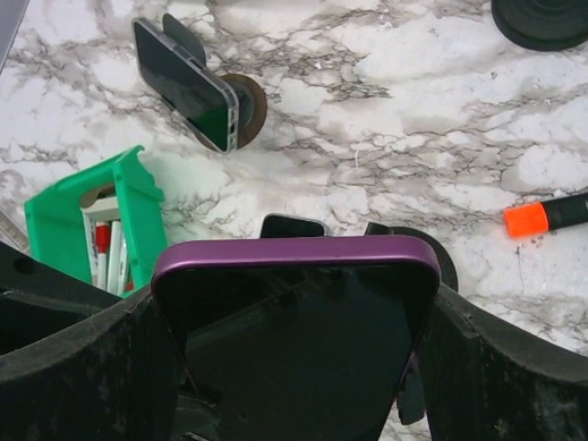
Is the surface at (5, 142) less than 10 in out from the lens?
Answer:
Nope.
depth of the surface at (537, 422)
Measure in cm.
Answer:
About 5.9 cm.
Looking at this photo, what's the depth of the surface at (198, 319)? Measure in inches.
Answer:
About 4.6 in.
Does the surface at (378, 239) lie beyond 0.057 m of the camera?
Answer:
Yep.
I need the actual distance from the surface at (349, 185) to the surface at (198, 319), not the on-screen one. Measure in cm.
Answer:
About 35.7 cm.
